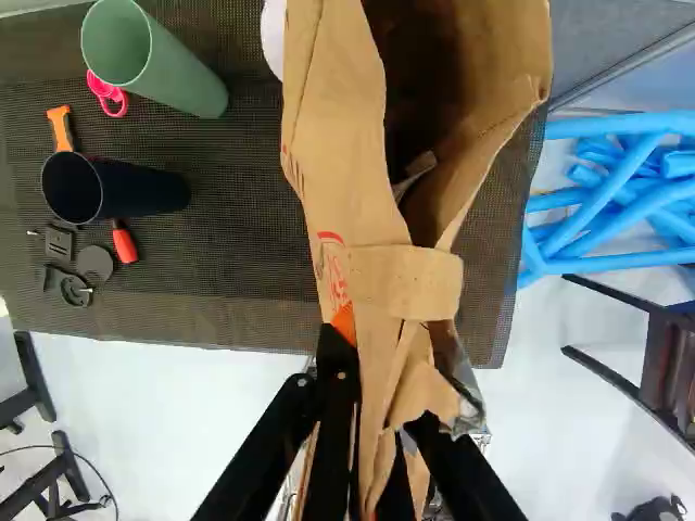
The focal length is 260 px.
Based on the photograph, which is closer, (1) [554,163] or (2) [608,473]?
(1) [554,163]

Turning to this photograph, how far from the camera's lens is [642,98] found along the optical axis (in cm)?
70.3

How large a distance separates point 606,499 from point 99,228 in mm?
2523

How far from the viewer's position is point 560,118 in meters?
0.841

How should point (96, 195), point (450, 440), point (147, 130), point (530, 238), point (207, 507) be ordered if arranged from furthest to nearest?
point (530, 238) > point (147, 130) > point (96, 195) > point (450, 440) > point (207, 507)

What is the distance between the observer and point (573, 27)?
454mm

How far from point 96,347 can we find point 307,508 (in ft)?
6.334

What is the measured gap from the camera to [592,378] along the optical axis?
3.911 feet

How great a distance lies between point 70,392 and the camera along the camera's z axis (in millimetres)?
1446

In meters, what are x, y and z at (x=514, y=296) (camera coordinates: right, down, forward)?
(0.286, 0.048, 0.472)

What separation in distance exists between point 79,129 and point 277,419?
65.9 cm

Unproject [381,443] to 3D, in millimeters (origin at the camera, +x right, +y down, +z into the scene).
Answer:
(9, 63, 94)

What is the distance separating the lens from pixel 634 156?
0.791 meters

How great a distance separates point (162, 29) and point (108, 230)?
0.393 m

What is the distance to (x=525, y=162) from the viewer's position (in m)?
0.411

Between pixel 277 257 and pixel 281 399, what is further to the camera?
pixel 277 257

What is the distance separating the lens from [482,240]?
0.447 meters
